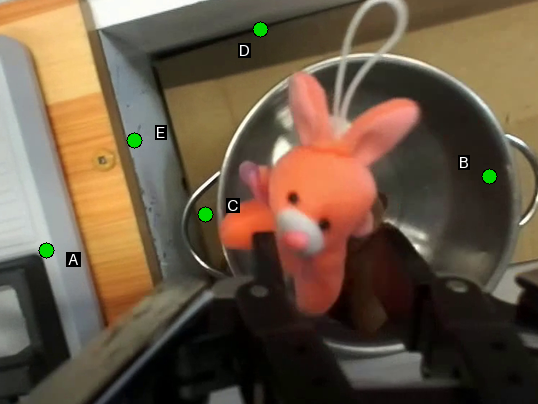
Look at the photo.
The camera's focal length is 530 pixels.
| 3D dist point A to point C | 3 inches. |
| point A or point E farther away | Point E. |
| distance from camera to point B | 9 inches. |
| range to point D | 10 inches. |
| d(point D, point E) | 4 inches. |
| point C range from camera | 10 inches. |
